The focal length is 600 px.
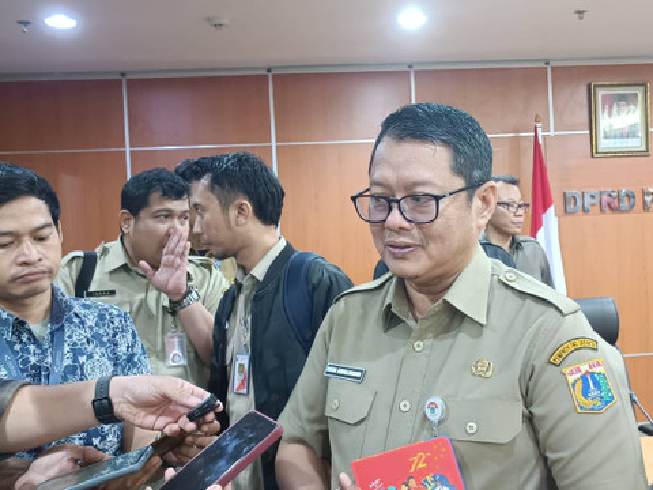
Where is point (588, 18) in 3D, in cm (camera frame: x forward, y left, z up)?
(447, -193, 167)

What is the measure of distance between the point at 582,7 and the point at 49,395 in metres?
4.26

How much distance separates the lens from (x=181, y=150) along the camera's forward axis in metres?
5.39

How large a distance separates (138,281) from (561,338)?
2098 mm

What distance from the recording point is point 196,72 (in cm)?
539

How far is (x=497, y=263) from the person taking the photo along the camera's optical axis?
1.40m

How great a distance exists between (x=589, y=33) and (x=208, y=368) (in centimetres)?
406

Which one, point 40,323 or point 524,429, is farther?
point 40,323

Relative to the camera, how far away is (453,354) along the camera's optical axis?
1231 millimetres

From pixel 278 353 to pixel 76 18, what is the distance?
3.16 metres

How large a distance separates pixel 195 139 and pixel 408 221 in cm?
445

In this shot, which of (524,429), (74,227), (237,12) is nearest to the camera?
(524,429)

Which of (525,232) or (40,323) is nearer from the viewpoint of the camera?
(40,323)

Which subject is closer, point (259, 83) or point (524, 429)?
point (524, 429)

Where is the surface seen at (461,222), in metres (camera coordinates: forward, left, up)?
(1.27, -0.28, 0.05)

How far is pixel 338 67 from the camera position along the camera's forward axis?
5458mm

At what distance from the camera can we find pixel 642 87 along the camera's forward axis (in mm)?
5585

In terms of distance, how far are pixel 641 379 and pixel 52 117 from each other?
19.1 ft

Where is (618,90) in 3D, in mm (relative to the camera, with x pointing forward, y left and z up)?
(5579, -2683, 1420)

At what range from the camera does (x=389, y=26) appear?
447 cm

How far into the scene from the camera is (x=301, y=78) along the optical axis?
547 centimetres

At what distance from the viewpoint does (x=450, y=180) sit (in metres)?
1.25

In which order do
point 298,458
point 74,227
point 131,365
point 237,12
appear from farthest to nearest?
point 74,227 > point 237,12 > point 131,365 > point 298,458
